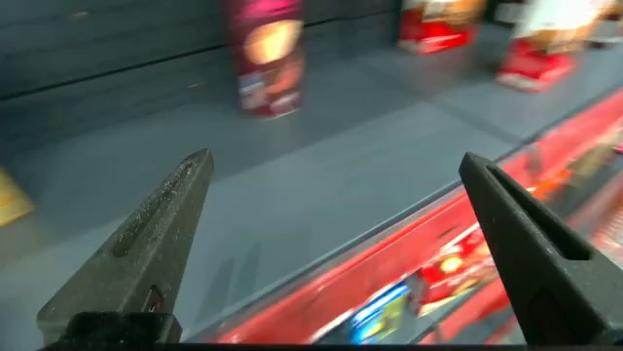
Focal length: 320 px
(1) Estimate depth: the point at (239, 125). Answer in centimeters. Just the number.
Solution: 32.0
(2) In this picture, how far from the camera is the point at (456, 34) (centimeters)? Just the number.
Solution: 47.1
(3) How far is the point at (117, 310) from where the picture was taken (centimeters)? Just the number.
Solution: 6.4
